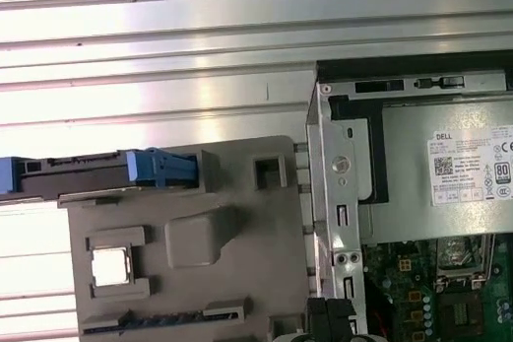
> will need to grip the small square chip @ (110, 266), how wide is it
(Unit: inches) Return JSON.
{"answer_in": 1.3}
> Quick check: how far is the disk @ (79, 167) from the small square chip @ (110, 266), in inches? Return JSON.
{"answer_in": 6.5}
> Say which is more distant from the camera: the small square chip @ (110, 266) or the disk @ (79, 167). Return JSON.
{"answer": "small square chip"}
